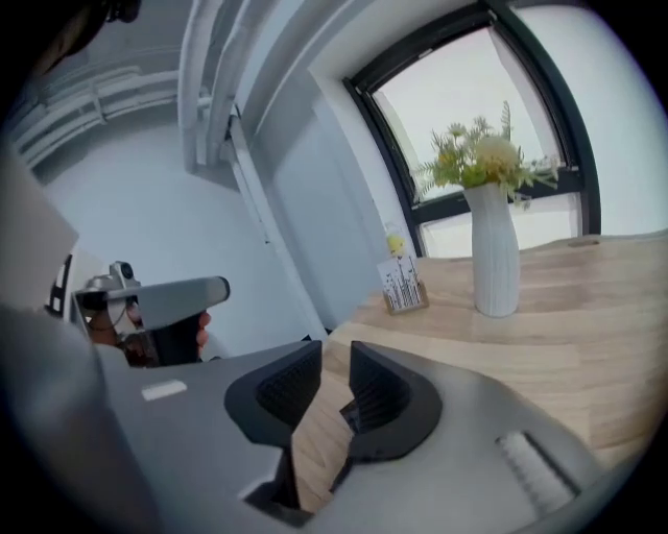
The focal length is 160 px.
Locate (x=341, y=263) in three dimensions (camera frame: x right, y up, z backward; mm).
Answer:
(42, 6, -937)

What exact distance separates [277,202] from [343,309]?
97.8 centimetres

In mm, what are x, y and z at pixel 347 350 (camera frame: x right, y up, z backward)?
(27, -195, -326)

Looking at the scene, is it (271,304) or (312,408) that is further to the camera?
(271,304)

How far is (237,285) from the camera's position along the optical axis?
1191mm

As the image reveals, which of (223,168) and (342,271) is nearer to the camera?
(342,271)

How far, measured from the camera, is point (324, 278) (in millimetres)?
1158

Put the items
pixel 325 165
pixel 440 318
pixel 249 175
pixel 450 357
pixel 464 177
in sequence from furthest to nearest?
pixel 249 175 → pixel 325 165 → pixel 440 318 → pixel 450 357 → pixel 464 177

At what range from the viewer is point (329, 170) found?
694 mm

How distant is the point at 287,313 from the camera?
143.0 centimetres

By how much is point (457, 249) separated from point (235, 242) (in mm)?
1604

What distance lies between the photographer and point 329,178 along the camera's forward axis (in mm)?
717

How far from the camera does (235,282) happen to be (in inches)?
46.59

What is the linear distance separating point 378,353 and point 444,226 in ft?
2.87

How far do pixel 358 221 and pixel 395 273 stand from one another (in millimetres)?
414

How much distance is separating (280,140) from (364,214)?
759 millimetres

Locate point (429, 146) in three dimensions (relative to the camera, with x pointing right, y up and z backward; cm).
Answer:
(46.7, 58.3, -59.9)

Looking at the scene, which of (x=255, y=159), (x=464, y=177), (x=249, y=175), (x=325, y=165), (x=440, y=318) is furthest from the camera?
(x=255, y=159)

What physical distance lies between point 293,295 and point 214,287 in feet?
3.25

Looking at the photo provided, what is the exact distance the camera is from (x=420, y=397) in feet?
0.15

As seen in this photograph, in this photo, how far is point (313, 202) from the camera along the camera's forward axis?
874 mm

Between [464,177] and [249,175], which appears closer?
[464,177]

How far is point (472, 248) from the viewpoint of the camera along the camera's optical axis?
0.24 m
